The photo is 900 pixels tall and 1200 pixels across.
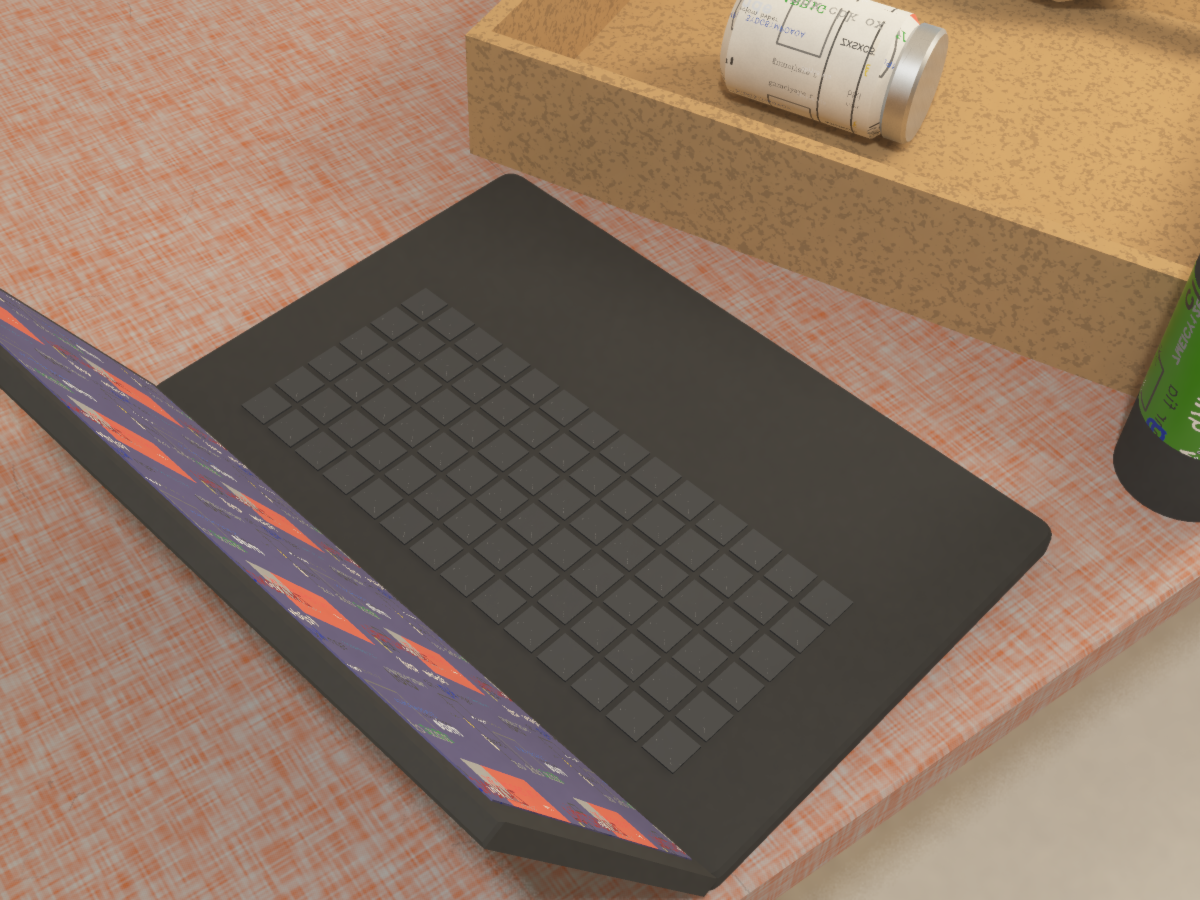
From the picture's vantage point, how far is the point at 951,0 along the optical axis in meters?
0.94

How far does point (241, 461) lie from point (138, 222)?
0.19 m

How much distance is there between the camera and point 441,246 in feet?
2.50

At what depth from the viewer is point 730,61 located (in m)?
0.83

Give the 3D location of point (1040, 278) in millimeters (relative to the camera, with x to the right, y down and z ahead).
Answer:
(204, -80, 706)

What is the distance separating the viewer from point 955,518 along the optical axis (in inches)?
25.91

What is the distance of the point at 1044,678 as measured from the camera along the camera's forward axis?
2.035 ft

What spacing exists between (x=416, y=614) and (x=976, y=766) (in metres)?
0.83

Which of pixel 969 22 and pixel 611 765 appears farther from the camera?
pixel 969 22

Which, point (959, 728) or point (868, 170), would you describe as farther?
point (868, 170)

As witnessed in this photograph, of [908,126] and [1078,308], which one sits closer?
[1078,308]

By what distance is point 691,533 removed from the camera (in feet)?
2.12

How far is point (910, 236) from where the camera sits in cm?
72.6

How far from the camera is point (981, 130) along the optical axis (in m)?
0.85

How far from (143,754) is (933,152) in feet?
1.72

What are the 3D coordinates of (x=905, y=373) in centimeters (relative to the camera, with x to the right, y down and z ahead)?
(14.7, -3.7, 73.2)

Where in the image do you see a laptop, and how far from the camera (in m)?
[551,531], 0.646 m

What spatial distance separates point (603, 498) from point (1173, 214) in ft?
1.22
